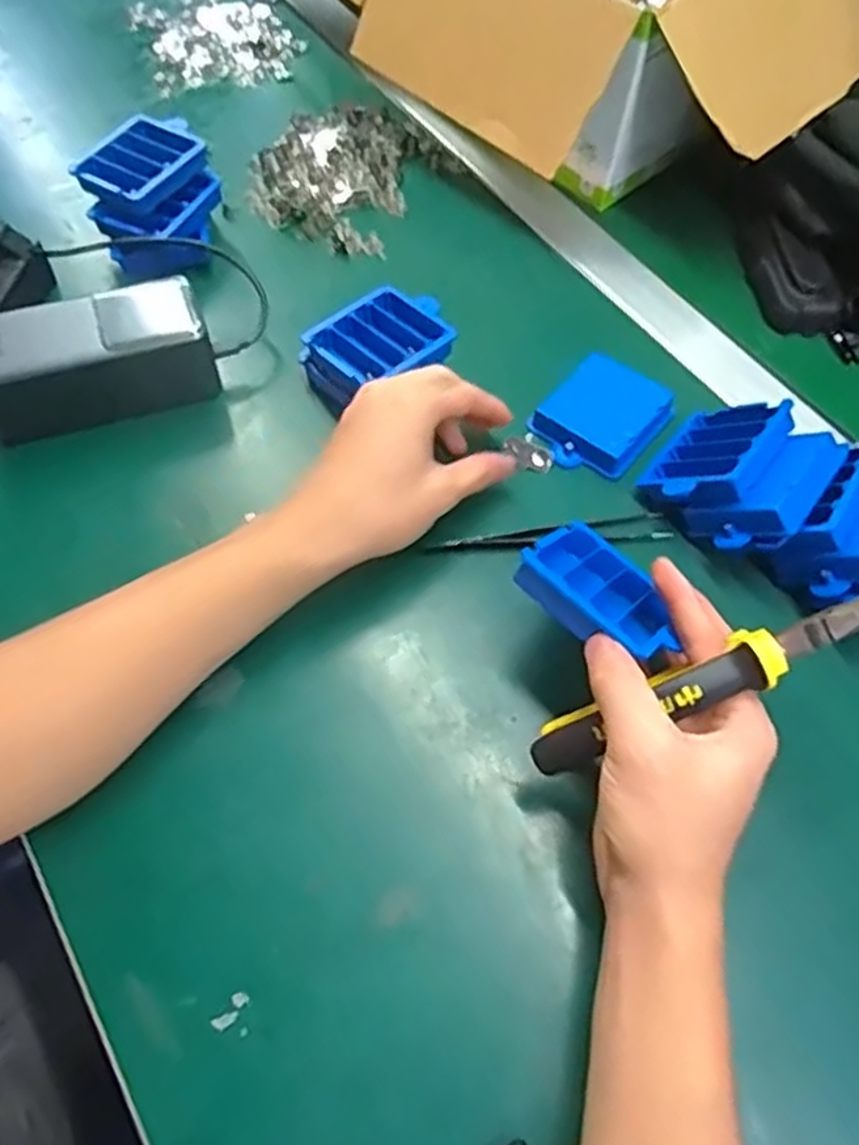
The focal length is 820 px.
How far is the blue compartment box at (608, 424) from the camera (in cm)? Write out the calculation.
Opposite edges: (638, 372), (558, 465)
True span across the view ~ 7.2 cm
Span in the image = sqrt((638 - 558)**2 + (465 - 372)**2) = 123 px
Distance from the camera = focal length * true span / span in the image = 820 * 7.2 / 123 = 48.0 cm
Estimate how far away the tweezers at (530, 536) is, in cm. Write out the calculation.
Opposite edges: (419, 548), (666, 525)
True span across the view ~ 13.5 cm
Span in the image = sqrt((666 - 419)**2 + (548 - 525)**2) = 248 px
Distance from the camera = focal length * true span / span in the image = 820 * 13.5 / 248 = 44.6 cm
